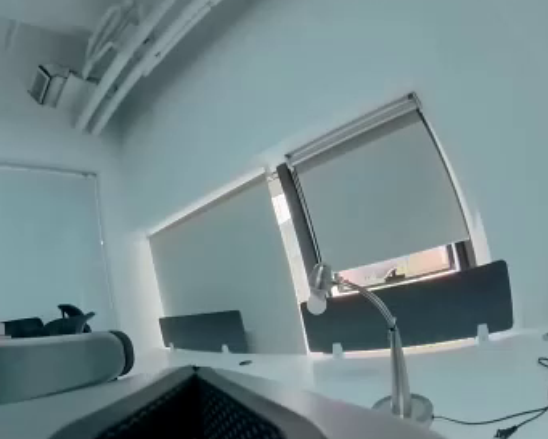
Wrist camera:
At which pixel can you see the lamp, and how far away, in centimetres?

(405, 407), 44 cm

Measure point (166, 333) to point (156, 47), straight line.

~206 cm

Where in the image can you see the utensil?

The camera can't see the utensil from here.

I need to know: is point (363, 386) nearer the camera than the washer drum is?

I don't see the washer drum anywhere in the frame.

